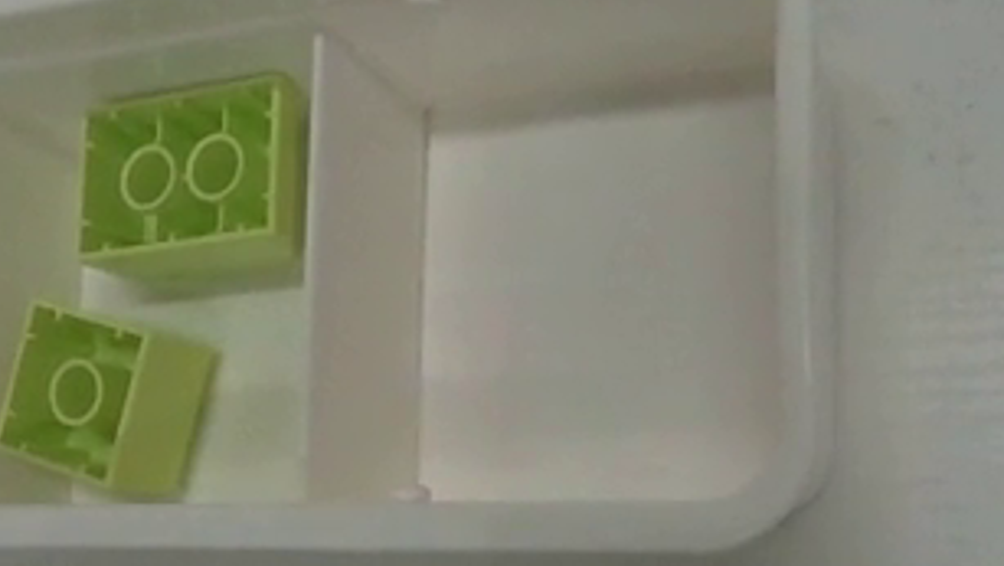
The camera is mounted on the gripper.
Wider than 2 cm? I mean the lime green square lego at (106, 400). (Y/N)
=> Y
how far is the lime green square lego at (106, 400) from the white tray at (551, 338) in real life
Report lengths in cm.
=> 8.8 cm
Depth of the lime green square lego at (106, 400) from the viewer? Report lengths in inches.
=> 9.9 in
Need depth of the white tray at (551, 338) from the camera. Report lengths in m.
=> 0.244 m
